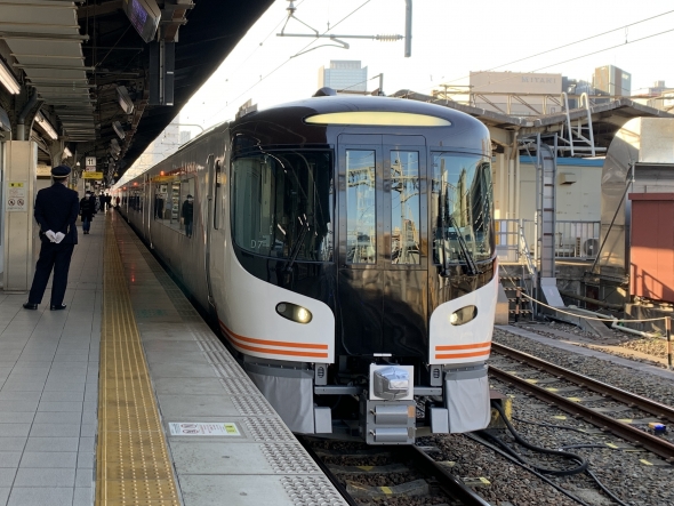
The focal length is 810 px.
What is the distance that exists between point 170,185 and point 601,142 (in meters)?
22.3

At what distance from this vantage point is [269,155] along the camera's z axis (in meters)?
6.93

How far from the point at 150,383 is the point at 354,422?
1664 millimetres

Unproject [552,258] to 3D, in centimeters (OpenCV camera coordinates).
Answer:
(524, 14, 1978)

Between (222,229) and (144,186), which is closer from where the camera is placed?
(222,229)

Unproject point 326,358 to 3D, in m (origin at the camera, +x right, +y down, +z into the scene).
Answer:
(-0.09, 0.85, 6.57)

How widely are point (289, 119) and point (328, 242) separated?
1116 mm

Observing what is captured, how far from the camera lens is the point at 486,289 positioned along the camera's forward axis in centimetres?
698

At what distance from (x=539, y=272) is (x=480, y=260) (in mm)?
13235

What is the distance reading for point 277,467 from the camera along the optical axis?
4.50m

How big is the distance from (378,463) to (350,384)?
0.94 m

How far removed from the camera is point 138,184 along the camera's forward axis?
2812 cm

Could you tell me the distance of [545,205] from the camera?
2000 centimetres

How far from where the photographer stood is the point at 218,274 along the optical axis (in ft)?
26.0

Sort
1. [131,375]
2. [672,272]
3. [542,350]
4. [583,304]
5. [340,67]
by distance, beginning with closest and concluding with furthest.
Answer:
[131,375], [542,350], [672,272], [583,304], [340,67]

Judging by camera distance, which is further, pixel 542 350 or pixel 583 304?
pixel 583 304

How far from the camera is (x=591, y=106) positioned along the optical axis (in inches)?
1077

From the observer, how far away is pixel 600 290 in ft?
68.1

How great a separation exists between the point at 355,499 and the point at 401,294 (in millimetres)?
1667

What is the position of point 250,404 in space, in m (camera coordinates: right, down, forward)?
(-0.61, 1.08, 5.81)

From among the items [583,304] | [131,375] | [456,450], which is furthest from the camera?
[583,304]

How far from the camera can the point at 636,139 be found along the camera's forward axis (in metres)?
20.9

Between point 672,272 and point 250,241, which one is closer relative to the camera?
point 250,241
